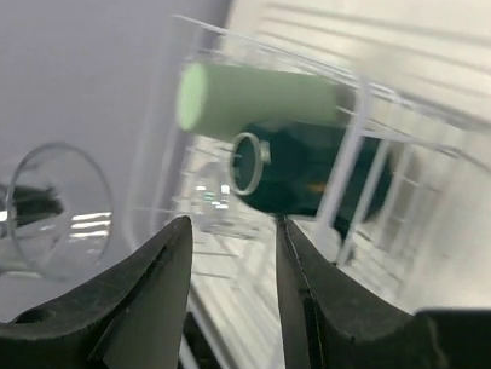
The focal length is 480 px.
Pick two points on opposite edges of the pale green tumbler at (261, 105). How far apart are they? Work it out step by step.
Actual size ≈ 14.9 cm
Opposite edges: (177, 99), (339, 111)
Size in pixels = √((339 - 177)² + (111 - 99)²) = 162 px
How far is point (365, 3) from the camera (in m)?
0.46
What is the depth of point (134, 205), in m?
0.81
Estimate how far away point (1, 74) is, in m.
0.66
